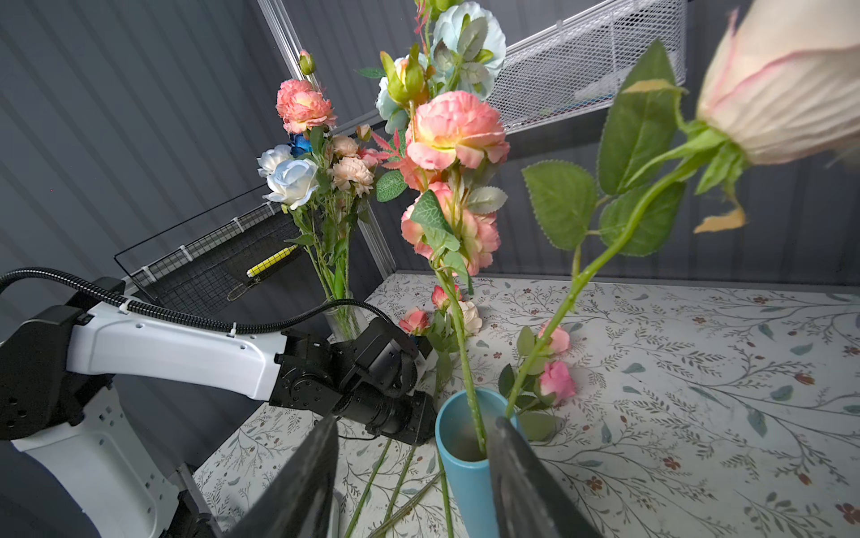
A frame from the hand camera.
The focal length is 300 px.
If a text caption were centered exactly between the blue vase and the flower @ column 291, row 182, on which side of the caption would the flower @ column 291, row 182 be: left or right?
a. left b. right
a
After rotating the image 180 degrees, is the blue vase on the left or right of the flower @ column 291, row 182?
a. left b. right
a
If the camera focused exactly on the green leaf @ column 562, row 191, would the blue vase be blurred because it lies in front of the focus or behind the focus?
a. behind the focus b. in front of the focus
a
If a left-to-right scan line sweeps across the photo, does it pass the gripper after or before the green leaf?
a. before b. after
a
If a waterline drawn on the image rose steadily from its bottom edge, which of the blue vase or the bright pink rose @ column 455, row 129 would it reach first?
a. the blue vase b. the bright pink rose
a
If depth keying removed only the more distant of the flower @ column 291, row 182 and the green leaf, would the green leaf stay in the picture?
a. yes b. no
a
